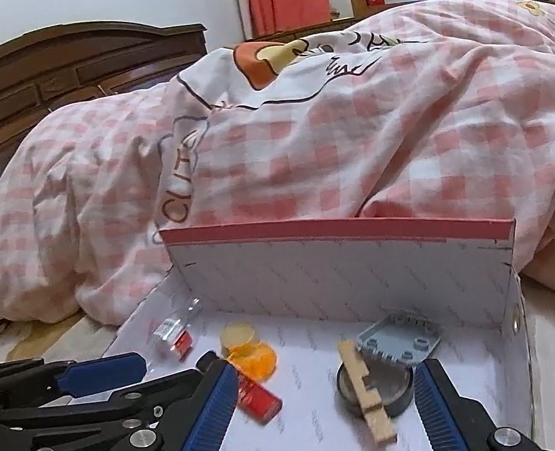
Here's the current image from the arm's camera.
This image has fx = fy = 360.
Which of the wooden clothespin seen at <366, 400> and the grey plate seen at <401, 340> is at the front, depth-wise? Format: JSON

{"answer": "wooden clothespin"}

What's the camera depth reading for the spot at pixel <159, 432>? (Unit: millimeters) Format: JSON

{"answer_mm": 74}

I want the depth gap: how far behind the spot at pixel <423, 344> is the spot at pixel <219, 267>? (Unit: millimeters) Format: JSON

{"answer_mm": 94}

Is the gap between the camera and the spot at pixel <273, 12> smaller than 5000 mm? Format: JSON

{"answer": true}

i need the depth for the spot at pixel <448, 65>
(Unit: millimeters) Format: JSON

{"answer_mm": 229}

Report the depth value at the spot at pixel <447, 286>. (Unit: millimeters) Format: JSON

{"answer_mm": 217}

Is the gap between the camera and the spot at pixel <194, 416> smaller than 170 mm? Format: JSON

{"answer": true}

